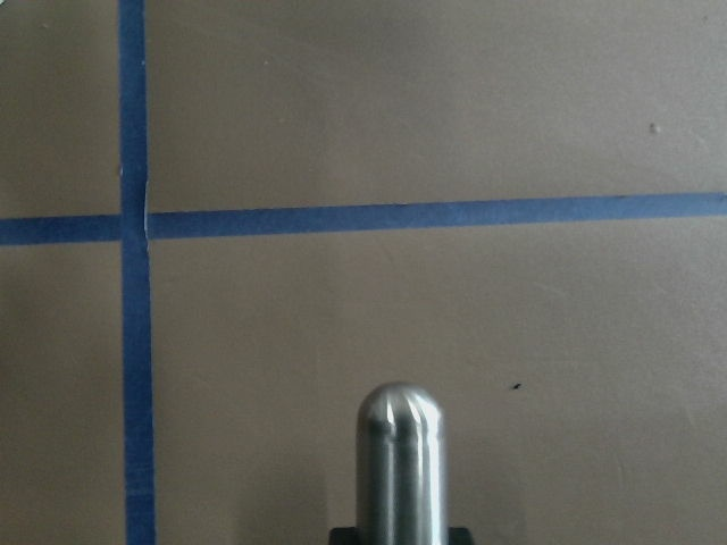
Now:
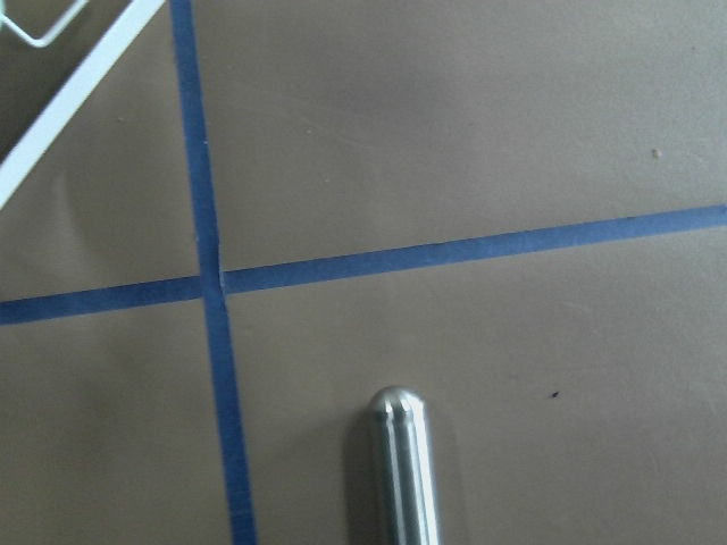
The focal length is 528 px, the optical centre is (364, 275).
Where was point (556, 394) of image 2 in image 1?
[517, 386]
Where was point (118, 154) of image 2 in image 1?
[38, 66]
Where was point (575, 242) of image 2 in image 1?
[555, 218]
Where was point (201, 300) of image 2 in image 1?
[119, 243]
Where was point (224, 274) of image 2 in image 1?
[149, 216]
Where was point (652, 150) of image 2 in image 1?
[650, 124]
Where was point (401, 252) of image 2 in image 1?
[358, 210]
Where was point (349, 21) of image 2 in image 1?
out of view
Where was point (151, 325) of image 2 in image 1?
[57, 266]
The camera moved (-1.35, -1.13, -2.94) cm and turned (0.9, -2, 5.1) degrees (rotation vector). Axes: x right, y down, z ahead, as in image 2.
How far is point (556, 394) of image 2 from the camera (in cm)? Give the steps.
Match in image 1: (517, 386)
Lens distortion: small
With the camera's turn undone = (517, 386) rotated by (-0.9, 2, -5.1) degrees = (548, 381)
Shift in y = 381 - 394 = -13 px
Pixels from centre = 381 - 275 = 106 px
Depth = (focal length * move down - pixels from centre * move ahead) / shift = (528 * (-1.13) - 106 * (-2.94)) / (-13) = (-596.64 - (-311.64)) / (-13) = -285 / (-13) = 21.9 cm
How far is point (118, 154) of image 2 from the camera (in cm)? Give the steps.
Match in image 1: (38, 66)
Lens distortion: small
With the camera's turn undone = (38, 66) rotated by (-0.9, 2, -5.1) degrees = (48, 108)
Shift in x = 48 - 118 = -70 px
Pixels from centre = 48 - 364 = -316 px
Depth = (focal length * move right - pixels from centre * move ahead) / shift = (528 * (-1.35) - (-316) * (-2.94)) / (-70) = (-712.8 - 929.04) / (-70) = -1641.84 / (-70) = 23.5 cm
